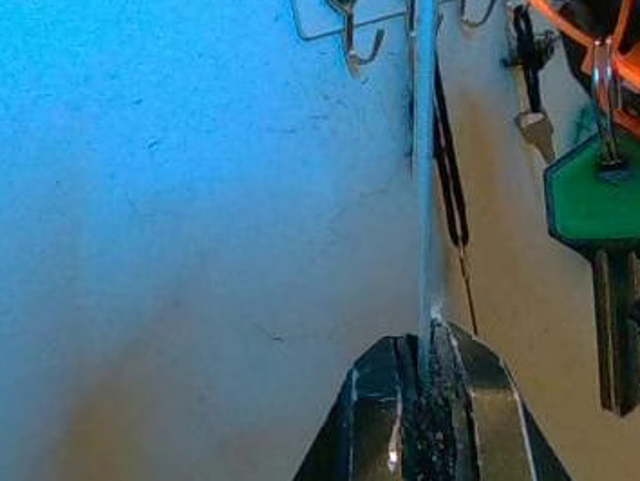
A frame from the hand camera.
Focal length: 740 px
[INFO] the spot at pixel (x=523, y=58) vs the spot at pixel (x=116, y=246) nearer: the spot at pixel (x=116, y=246)
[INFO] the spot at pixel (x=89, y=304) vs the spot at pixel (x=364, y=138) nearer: the spot at pixel (x=89, y=304)
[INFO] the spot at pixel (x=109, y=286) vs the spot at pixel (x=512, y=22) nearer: the spot at pixel (x=109, y=286)
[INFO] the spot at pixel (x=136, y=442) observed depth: 273 mm
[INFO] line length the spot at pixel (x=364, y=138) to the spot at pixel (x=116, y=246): 131 mm
